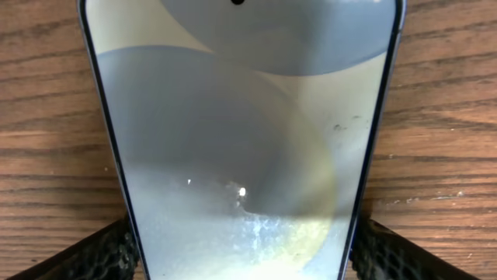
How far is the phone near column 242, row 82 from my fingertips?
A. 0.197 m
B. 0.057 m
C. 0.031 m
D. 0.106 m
B
